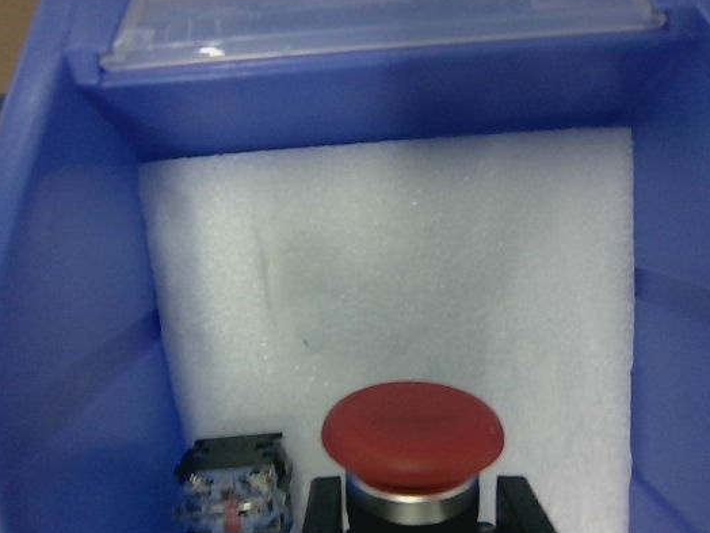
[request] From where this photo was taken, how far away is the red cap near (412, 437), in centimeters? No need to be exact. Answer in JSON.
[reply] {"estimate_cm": 14}
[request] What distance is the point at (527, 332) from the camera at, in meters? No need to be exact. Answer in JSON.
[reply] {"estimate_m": 0.23}
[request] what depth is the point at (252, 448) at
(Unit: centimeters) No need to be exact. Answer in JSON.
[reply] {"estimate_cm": 21}
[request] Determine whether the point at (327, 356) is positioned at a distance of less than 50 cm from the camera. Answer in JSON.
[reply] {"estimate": true}
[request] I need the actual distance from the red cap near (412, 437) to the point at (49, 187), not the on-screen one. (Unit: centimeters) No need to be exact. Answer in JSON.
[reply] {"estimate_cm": 11}
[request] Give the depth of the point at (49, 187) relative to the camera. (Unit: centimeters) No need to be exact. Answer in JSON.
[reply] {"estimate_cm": 16}
